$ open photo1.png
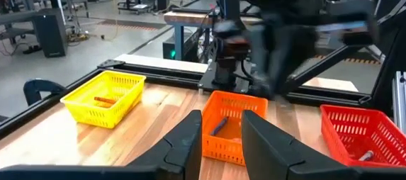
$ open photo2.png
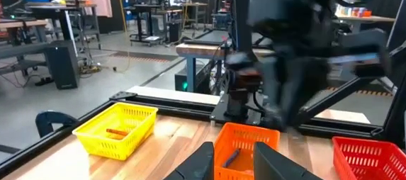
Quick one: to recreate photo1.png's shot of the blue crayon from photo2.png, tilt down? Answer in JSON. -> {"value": "yes"}
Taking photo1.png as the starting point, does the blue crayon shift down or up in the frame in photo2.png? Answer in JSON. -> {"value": "down"}
